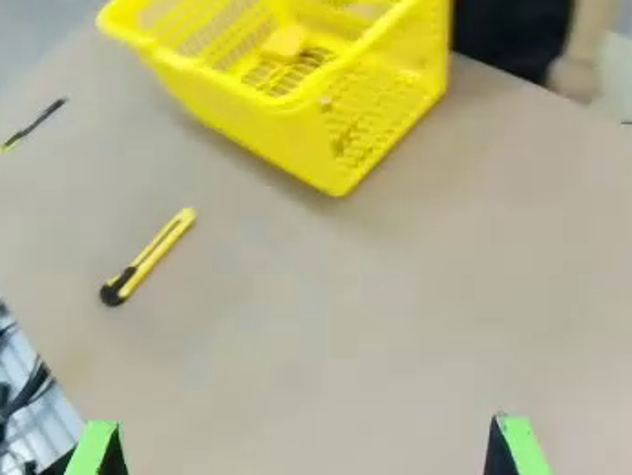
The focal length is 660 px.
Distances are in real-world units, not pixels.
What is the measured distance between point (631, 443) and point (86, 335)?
0.56 m

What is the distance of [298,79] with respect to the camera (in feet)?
2.71

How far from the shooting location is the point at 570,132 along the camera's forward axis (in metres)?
0.66

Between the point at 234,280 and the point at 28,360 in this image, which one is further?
the point at 28,360

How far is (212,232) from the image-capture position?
0.74 metres

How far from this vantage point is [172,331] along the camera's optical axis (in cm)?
68.0

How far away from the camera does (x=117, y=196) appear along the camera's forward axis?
2.695 feet

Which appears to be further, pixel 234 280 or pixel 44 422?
pixel 44 422

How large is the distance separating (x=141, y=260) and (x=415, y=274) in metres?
0.31

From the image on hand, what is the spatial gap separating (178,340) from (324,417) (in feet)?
0.60

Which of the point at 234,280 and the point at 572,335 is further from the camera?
the point at 234,280

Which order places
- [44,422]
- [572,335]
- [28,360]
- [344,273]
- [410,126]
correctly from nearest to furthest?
[572,335] → [344,273] → [410,126] → [44,422] → [28,360]

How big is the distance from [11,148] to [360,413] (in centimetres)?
71.2

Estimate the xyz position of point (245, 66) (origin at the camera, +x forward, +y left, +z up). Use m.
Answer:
(0.865, 0.093, 0.228)

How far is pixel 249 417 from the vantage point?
598 millimetres

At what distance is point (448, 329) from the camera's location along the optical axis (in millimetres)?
588

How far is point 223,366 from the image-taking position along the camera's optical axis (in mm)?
637

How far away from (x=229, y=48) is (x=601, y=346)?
23.15 inches

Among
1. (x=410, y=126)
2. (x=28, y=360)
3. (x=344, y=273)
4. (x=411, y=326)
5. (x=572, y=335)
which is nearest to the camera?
(x=572, y=335)

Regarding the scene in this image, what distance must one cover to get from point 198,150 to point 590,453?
57.2cm

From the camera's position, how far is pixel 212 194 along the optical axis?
76.9 cm

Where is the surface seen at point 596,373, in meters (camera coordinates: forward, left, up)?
(0.522, -0.238, -0.115)

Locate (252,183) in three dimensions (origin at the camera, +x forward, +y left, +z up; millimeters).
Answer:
(759, 72, 62)
